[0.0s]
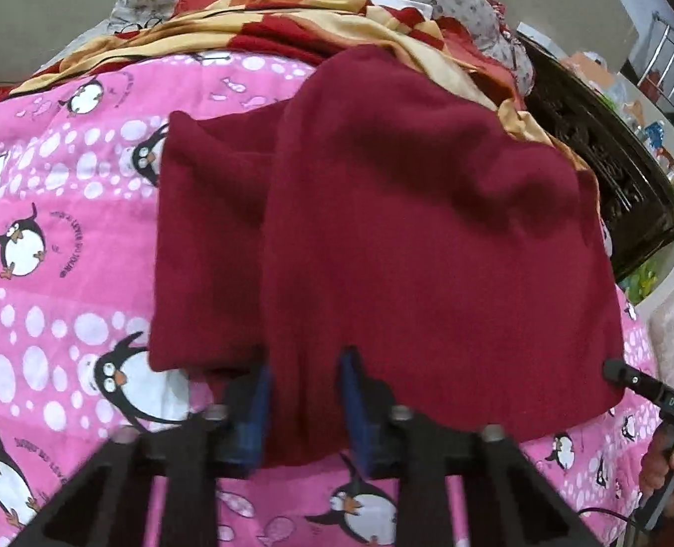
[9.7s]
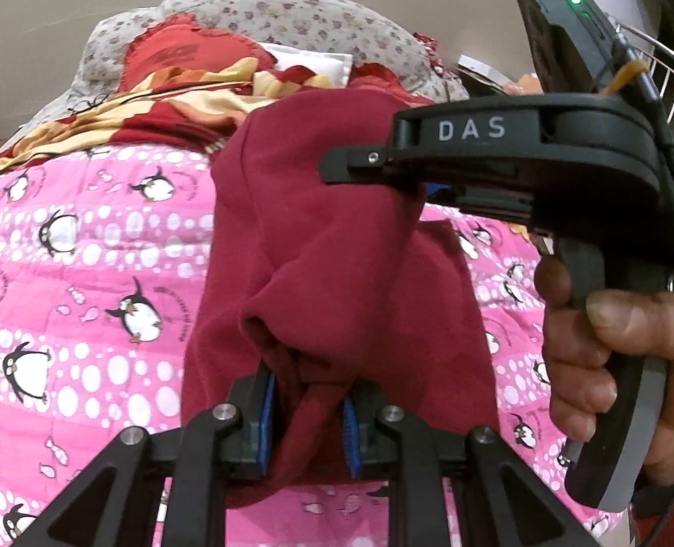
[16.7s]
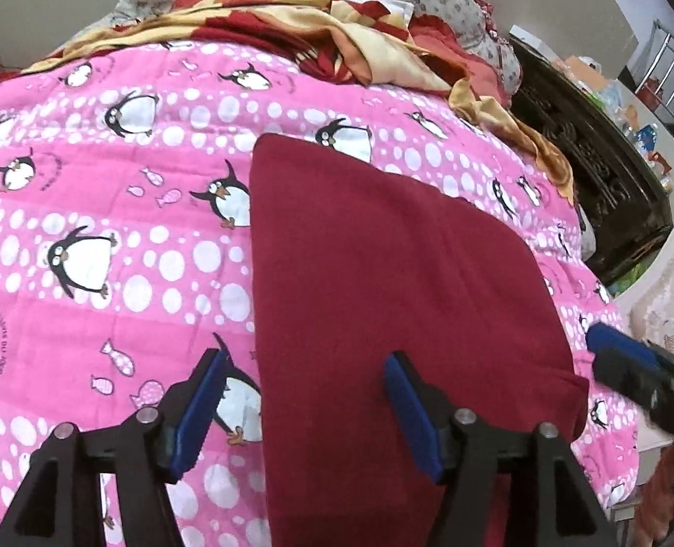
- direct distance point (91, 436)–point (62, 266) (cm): 14
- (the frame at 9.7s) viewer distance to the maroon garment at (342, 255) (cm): 9
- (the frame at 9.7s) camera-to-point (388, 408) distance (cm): 8
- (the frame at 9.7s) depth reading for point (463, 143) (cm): 7
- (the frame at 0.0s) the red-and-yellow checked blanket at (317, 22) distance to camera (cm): 26
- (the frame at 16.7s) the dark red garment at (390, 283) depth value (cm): 15
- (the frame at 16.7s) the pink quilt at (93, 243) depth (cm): 15
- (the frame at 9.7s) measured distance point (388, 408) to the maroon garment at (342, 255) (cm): 5
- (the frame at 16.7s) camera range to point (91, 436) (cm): 6
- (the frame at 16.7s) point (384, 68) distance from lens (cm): 30
